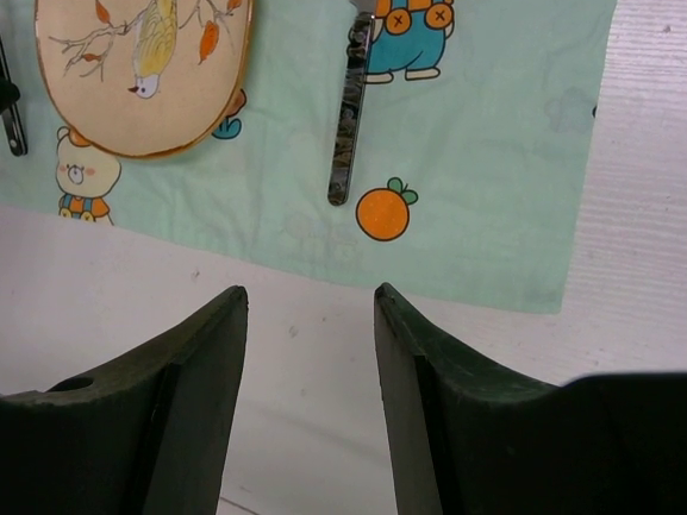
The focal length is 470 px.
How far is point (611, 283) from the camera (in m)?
0.253
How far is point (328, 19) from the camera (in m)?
0.290
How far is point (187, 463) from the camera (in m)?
0.087
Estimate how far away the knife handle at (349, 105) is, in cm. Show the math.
Real span ≈ 11.8 cm
Edges: (336, 205), (363, 12)
Span in the image = √((363 − 336)² + (205 − 12)²) = 195 px
Depth = focal length × real span / span in the image = 470 × 11.8 / 195 = 28.4 cm
